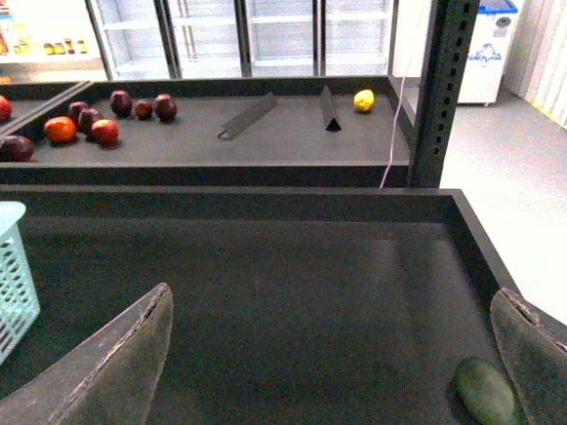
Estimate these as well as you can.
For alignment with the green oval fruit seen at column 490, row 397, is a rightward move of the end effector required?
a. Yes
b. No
a. Yes
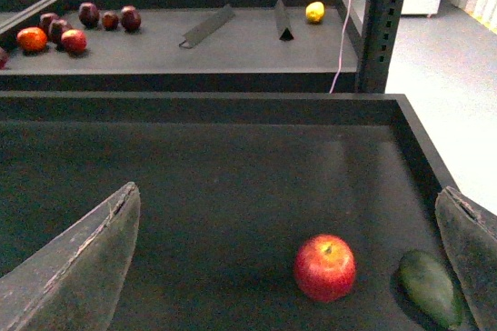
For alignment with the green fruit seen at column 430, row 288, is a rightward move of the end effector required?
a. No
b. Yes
b. Yes
